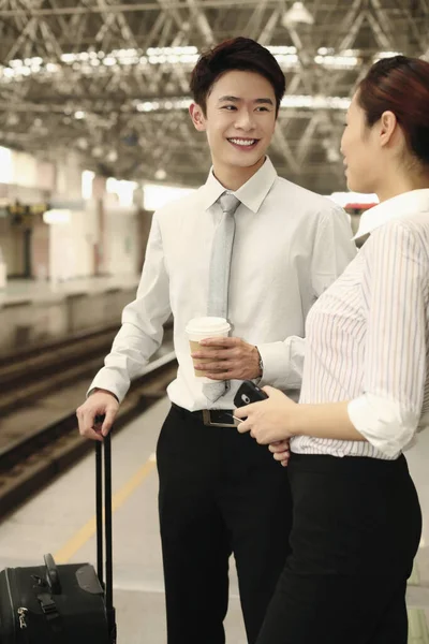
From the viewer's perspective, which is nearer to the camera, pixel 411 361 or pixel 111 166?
pixel 411 361

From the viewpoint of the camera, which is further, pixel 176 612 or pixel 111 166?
pixel 111 166

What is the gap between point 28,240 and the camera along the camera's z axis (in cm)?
3123

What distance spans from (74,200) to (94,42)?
826cm

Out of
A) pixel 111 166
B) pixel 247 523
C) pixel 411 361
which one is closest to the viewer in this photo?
pixel 411 361

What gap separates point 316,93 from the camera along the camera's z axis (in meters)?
19.0

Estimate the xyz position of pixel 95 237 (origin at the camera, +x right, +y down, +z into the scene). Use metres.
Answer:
(-5.13, -3.64, 34.41)

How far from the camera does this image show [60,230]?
101ft

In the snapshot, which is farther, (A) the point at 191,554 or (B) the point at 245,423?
(A) the point at 191,554

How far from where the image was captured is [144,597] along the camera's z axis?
3695 millimetres

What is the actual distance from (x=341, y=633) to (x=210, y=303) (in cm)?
90

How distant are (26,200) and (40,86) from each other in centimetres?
505

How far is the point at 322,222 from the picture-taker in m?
2.07

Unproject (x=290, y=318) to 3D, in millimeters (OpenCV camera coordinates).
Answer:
(199, -10, 2090)

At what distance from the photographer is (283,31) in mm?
18359

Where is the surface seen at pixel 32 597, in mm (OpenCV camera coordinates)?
(-478, 723, 2090)

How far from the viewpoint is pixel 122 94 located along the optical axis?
1605 centimetres

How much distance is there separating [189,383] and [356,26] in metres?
12.4

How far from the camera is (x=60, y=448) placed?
7410 mm

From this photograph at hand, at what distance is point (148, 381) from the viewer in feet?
37.9

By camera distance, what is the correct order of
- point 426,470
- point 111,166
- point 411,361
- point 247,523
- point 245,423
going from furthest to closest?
point 111,166 → point 426,470 → point 247,523 → point 245,423 → point 411,361

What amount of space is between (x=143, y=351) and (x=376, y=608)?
3.64 ft

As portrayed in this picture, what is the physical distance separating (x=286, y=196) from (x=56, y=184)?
28539 millimetres
